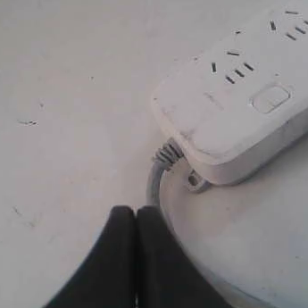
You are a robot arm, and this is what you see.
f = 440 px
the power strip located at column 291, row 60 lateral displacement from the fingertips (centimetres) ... right by 8.0
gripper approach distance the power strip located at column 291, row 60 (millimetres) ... 119
